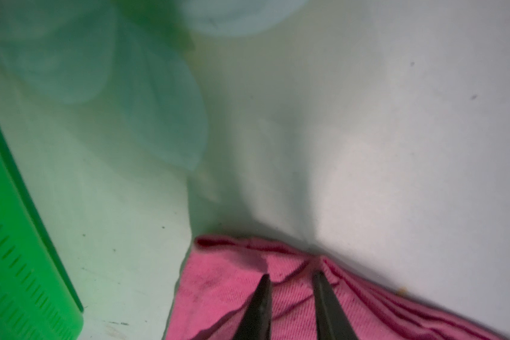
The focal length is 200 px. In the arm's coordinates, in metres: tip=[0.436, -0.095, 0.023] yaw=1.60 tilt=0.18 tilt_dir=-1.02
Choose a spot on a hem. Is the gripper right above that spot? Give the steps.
Hem: pixel (221, 292)
Spot straight below the gripper: (288, 271)
Gap right in the picture: about -0.038 m
Gap up in the picture: about -0.025 m
Picture right, in the arm's axes = (cos(yaw), sin(yaw)) = (cos(1.60), sin(1.60)) = (-0.029, 1.000)
Picture up, in the arm's axes = (-sin(yaw), cos(yaw)) = (-1.000, -0.029)
Move = gap right * picture right + gap up * picture up = -0.038 * (-0.029, 1.000) + (-0.025) * (-1.000, -0.029) = (0.026, -0.037) m
Goal = tip + move = (0.436, -0.095) + (0.026, -0.037) = (0.462, -0.132) m
Distance to move = sqrt(0.026^2 + (-0.037)^2) = 0.045 m
Lined up (within 0.02 m)? 0.045 >= 0.02, so no
